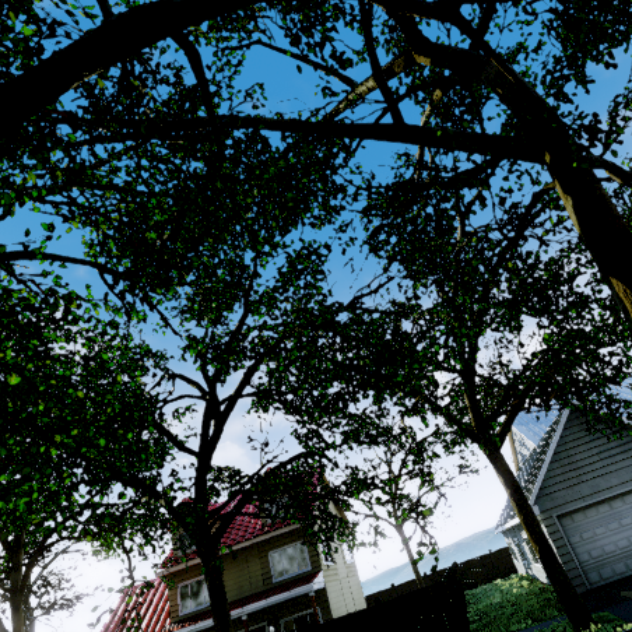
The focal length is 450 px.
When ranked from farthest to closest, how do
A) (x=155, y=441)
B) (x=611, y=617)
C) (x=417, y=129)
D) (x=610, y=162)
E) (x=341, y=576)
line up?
1. (x=341, y=576)
2. (x=155, y=441)
3. (x=611, y=617)
4. (x=610, y=162)
5. (x=417, y=129)

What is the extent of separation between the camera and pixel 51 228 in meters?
7.59

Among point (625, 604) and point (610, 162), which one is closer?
point (610, 162)

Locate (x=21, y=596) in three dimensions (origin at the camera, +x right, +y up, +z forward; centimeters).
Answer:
(-1422, -1378, 2355)

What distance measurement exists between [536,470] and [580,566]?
12.8 feet

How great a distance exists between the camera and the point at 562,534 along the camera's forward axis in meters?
15.3

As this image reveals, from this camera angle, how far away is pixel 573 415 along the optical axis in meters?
16.9

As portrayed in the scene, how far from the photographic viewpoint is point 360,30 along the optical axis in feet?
26.0

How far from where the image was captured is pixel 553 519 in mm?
15577

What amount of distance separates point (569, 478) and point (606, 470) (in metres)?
1.38

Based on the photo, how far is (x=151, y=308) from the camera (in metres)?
6.85

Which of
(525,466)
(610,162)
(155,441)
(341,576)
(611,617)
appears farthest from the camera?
(525,466)

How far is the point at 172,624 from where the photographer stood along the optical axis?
22.4m

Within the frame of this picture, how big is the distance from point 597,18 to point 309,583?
21.7 meters

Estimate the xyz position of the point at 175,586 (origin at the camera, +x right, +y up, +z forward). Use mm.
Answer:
(-6994, -13834, 23607)

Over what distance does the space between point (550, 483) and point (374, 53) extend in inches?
625

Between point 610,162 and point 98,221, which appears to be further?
point 98,221

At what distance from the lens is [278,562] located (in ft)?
74.3

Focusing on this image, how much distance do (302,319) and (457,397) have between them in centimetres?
491

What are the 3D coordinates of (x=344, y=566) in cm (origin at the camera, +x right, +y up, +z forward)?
(182, -1466, 2586)

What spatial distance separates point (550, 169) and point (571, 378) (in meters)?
5.81

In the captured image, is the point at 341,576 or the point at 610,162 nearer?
the point at 610,162

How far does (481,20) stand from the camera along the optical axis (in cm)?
911
